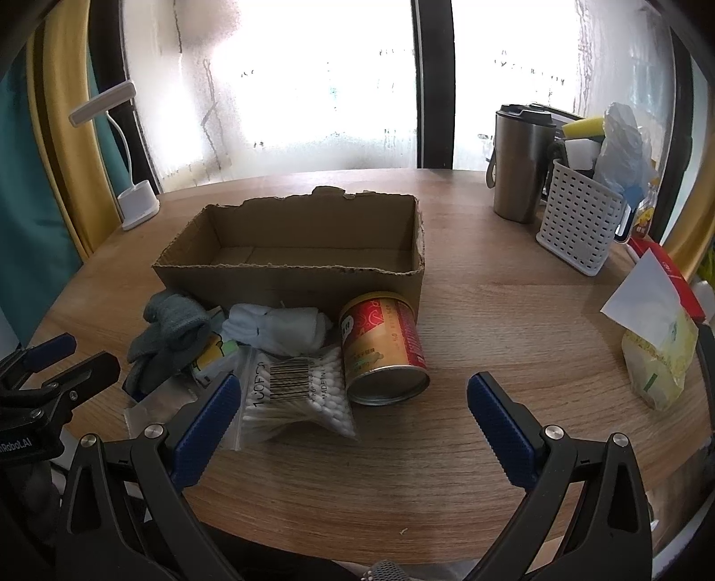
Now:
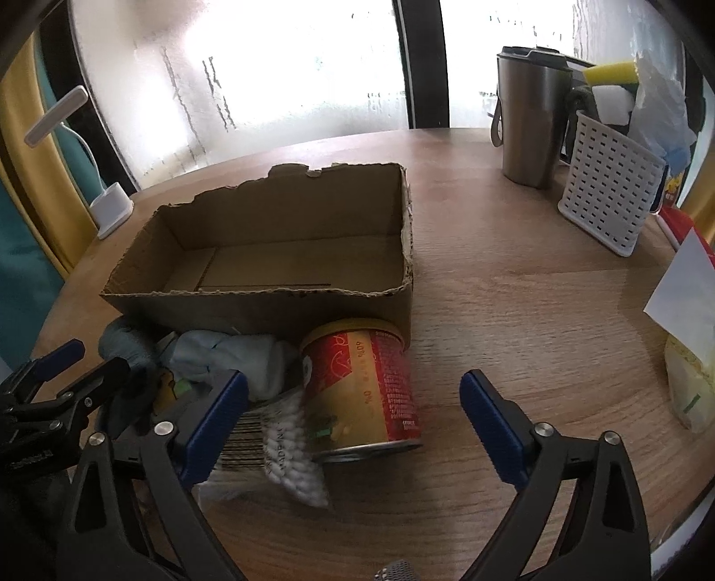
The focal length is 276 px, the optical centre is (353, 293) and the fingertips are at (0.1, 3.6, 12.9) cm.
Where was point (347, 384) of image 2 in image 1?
[380, 329]
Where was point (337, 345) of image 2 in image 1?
[373, 306]
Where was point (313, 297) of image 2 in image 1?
[359, 273]
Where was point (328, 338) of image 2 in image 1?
[365, 303]
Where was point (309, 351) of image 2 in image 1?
[349, 313]
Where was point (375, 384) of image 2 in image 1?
[399, 330]
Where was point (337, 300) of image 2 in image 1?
[374, 277]
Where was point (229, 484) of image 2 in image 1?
[273, 420]
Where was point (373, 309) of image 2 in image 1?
[397, 288]
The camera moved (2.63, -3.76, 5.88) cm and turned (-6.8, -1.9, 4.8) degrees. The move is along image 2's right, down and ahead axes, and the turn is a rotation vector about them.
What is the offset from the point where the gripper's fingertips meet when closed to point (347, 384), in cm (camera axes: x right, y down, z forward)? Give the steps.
Same point in image 1: (380, 329)
Lens distortion: small
Corrected for the turn = (380, 329) rotated by (6.8, 1.9, -4.8) degrees = (391, 293)
Disparity in y = 293 - 384 = -91 px
Pixels from centre = 293 - 293 = 0 px
Depth = (focal length · move down - pixels from centre · move ahead) / disparity = (276 · (-3.76) - 0 · 5.88) / (-91) = (-1037.76 - 0) / (-91) = -1037.76 / (-91) = 11.4 cm
Right of the camera = (x - centre x) · depth / focal length = (347 - 353) · 11.4 / 276 = -0.2 cm
Down from the camera = (y - centre y) · depth / focal length = (384 - 293) · 11.4 / 276 = 3.8 cm
From the fingertips = (right, down, depth) - fingertips = (-0.2, 3.8, 11.4) - (0.1, 3.6, 12.9) = (-0.3, 0.2, -1.5) cm
Between the fingers? yes
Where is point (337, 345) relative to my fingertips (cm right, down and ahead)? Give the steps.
Same point in image 1: (373, 306)
Lens distortion: small
Corrected for the turn = (373, 306) rotated by (6.8, 1.9, -4.8) degrees = (382, 271)
Disparity in y = 271 - 345 = -74 px
Pixels from centre = 271 - 293 = -22 px
Depth = (focal length · move down - pixels from centre · move ahead) / disparity = (276 · (-3.76) - (-22) · 5.88) / (-74) = (-1037.76 - (-129.36)) / (-74) = -908.4 / (-74) = 12.3 cm
Right of the camera = (x - centre x) · depth / focal length = (337 - 353) · 12.3 / 276 = -0.7 cm
Down from the camera = (y - centre y) · depth / focal length = (345 - 293) · 12.3 / 276 = 2.3 cm
From the fingertips = (right, down, depth) - fingertips = (-0.7, 2.3, 12.3) - (0.1, 3.6, 12.9) = (-0.8, -1.3, -0.6) cm
Between the fingers? maybe
